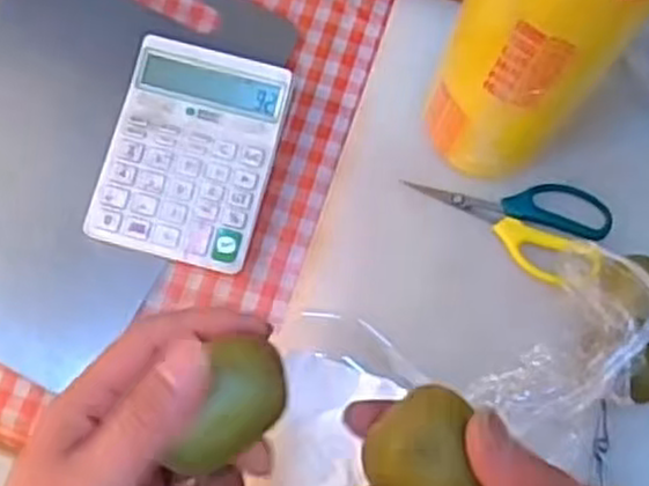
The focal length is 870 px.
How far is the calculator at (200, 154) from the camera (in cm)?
66.1
